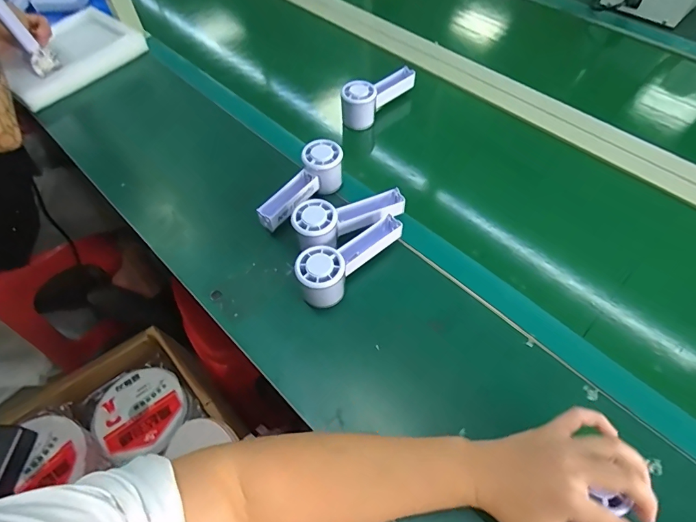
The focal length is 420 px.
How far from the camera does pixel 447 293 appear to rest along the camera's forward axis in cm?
53.5

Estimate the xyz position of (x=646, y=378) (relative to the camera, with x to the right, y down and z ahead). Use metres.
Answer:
(0.338, 0.133, 0.471)

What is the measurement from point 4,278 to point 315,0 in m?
0.964

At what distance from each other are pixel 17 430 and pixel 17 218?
0.449 metres

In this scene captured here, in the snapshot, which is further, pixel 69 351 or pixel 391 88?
pixel 69 351

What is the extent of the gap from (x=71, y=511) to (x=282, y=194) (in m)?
0.423

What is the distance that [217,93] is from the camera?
35.97 inches

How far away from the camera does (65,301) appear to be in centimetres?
105.8

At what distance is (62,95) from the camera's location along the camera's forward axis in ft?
2.641

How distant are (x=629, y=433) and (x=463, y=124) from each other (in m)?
0.610

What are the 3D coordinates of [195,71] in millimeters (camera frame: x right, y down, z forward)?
(-317, -394, 866)

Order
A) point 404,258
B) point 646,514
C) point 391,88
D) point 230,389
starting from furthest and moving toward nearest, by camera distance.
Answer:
point 230,389 > point 391,88 > point 404,258 > point 646,514

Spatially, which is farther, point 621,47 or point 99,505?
point 621,47

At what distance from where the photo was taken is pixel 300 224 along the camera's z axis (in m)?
0.530

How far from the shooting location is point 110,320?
1.155 meters

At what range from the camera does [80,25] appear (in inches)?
35.96

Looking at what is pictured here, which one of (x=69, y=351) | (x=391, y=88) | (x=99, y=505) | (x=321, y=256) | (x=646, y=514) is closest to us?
(x=99, y=505)

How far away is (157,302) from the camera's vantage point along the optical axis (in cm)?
117.4

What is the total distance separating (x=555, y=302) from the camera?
517 mm

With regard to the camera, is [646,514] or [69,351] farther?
[69,351]

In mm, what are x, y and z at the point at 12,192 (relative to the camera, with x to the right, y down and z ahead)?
(-714, -146, 880)

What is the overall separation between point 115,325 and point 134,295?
0.123 m

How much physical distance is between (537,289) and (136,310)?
3.482 ft
